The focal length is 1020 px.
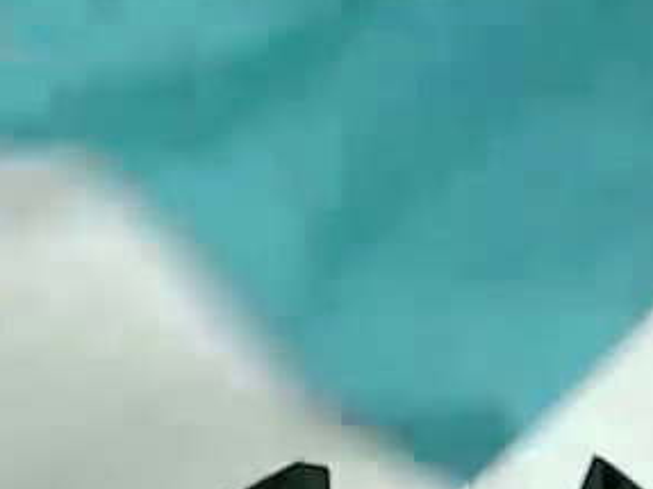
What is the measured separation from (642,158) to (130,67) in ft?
0.22

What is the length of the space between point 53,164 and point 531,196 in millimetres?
63

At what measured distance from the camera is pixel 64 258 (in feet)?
0.47

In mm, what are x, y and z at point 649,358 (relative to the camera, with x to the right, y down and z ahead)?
(45, 16, 140)

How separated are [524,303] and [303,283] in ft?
0.10

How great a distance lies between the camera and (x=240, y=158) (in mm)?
137

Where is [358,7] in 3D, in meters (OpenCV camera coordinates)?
(0.004, -0.030, 0.134)

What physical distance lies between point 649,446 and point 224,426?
6.1 centimetres

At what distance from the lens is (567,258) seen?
13.8 centimetres

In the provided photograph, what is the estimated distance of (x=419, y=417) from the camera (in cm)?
14.5

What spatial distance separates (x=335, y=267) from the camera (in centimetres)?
14.0

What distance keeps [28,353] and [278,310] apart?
0.118 feet

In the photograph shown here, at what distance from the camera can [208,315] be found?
0.14m

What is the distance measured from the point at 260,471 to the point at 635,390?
0.06 meters

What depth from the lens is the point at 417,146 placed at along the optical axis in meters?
0.14

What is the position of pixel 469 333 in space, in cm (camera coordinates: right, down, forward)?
(2.0, 1.2, 14.1)

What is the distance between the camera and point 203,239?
0.458 ft

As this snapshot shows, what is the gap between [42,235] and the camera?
141 millimetres
